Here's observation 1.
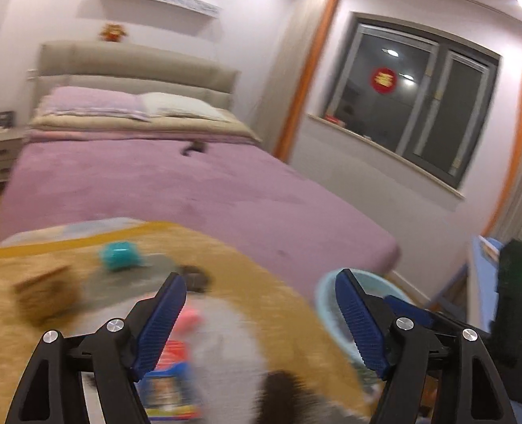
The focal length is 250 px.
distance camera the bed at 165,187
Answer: That's 0.93m.
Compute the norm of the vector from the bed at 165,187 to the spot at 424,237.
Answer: roughly 1.83m
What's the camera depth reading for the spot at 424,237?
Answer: That's 1.63m.
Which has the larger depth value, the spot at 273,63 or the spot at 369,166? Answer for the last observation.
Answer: the spot at 273,63
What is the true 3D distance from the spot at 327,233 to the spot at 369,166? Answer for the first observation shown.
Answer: About 1.22m, straight-line.
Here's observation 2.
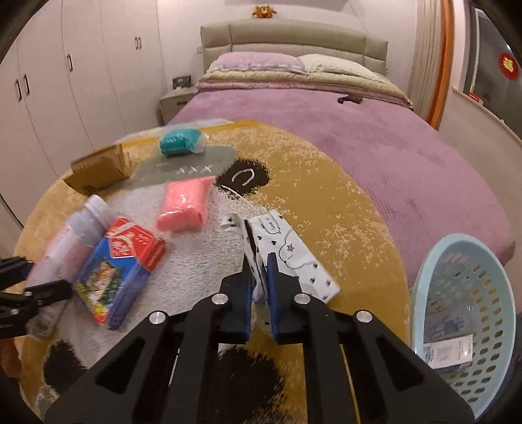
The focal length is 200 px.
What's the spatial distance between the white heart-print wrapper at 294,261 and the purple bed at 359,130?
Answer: Around 0.82m, point to point.
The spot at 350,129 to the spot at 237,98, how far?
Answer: That's roughly 0.66m.
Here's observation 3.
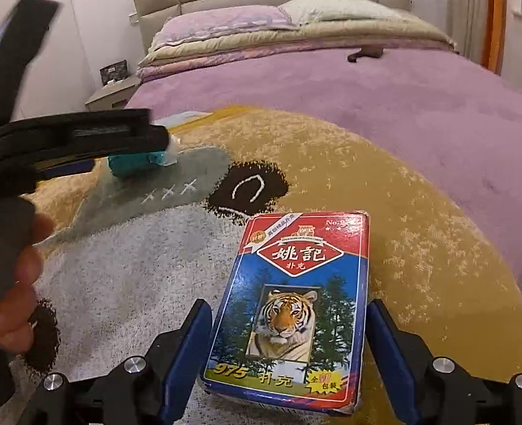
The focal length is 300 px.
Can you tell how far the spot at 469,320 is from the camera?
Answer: 0.11m, roughly.
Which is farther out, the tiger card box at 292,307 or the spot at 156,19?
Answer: The spot at 156,19 sits farther back.
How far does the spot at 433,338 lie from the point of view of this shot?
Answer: I'd estimate 0.11m.
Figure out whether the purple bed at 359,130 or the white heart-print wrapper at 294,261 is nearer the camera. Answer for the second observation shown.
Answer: The white heart-print wrapper, it seems.
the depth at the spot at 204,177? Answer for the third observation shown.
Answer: I'd estimate 0.22m.
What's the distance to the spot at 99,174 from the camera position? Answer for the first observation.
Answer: The spot at 99,174 sits about 0.84m away.
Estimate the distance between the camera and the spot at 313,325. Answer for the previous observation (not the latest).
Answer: I'd estimate 0.06m.
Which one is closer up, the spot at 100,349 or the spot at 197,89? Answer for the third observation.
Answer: That's the spot at 100,349.
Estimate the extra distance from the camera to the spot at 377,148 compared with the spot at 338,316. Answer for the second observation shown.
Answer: Estimated 0.56m.
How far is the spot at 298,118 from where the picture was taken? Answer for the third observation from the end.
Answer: Around 2.37m.
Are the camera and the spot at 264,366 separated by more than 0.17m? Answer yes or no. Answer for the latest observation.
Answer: no
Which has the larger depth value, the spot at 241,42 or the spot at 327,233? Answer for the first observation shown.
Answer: The spot at 241,42 lies farther out.
